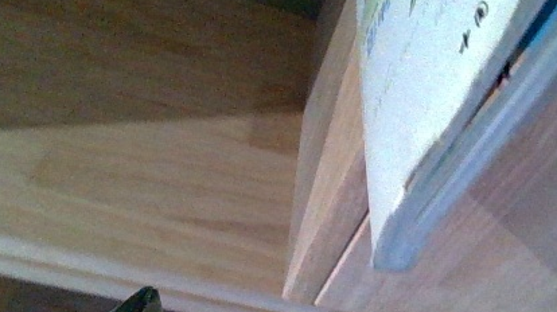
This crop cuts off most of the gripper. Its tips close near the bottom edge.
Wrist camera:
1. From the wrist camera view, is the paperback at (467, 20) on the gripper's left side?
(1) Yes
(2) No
2
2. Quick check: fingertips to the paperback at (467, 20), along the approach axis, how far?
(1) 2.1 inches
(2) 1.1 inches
2
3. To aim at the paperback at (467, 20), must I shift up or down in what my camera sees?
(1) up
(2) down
1
